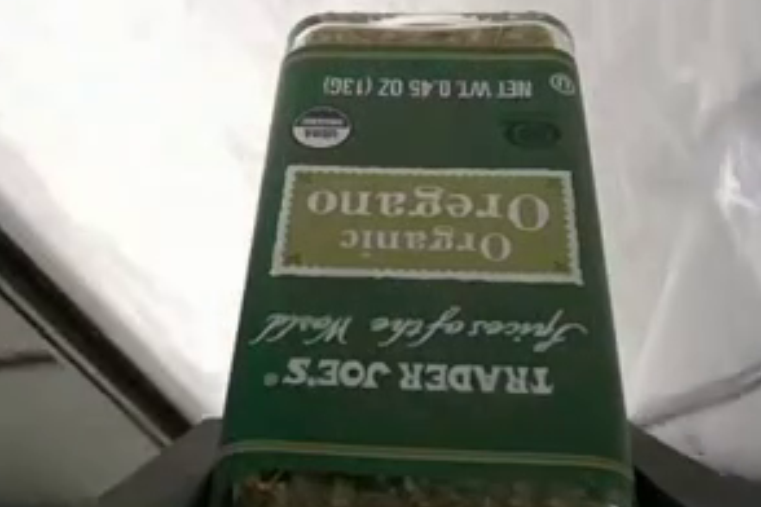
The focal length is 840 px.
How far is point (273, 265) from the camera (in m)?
0.10
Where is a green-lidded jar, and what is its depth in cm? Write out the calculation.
Location: (420, 485)
Opposite edges: (231, 383), (619, 392)
Size in the image = sqrt((619 - 231)^2 + (392 - 383)^2) = 388 px
Actual size ≈ 4.0 cm
Distance from the camera = focal length * actual size / size in the image = 840 * 4.0 / 388 = 8.7 cm
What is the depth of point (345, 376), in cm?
8.7
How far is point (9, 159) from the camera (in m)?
0.32
